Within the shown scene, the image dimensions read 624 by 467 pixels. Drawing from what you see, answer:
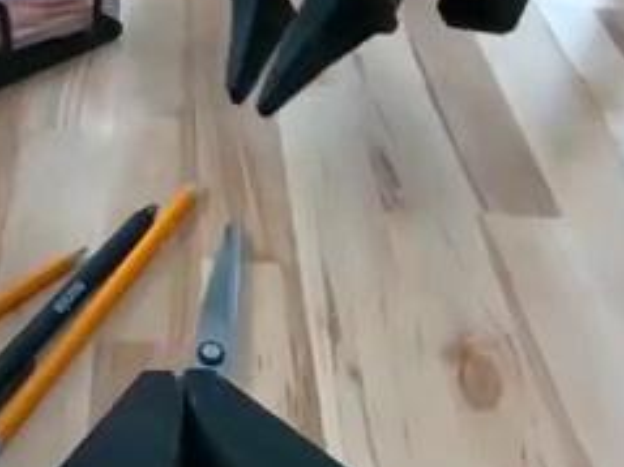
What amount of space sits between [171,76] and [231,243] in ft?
0.453

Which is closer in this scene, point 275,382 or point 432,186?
point 275,382

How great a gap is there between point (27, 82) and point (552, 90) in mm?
301

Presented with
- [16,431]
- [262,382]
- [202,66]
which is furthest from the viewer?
[202,66]

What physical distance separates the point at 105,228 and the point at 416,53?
0.245m

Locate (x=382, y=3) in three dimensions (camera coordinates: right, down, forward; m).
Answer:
(0.031, -0.109, 0.423)

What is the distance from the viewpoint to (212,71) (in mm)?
486

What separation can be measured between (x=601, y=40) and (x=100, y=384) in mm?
414

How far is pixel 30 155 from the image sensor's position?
405mm

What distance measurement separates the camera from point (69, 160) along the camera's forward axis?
0.407m

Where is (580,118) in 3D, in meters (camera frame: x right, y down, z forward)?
(0.143, -0.063, 0.513)

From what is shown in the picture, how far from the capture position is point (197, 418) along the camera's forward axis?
87 millimetres

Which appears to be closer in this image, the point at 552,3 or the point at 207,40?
the point at 207,40

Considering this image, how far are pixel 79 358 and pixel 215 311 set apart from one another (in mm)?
61

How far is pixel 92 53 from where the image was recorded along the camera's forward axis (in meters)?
0.480

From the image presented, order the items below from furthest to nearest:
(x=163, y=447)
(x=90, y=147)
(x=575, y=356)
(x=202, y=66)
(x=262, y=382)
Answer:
(x=202, y=66) > (x=90, y=147) > (x=575, y=356) > (x=262, y=382) > (x=163, y=447)

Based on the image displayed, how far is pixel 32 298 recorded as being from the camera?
33.8 cm

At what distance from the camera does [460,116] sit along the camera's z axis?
0.496 metres

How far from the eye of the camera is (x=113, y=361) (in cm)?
32.4

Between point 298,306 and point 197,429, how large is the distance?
0.281m

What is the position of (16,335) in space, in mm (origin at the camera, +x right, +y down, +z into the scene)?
(-117, 41, 321)

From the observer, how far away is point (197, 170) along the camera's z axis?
0.418 m
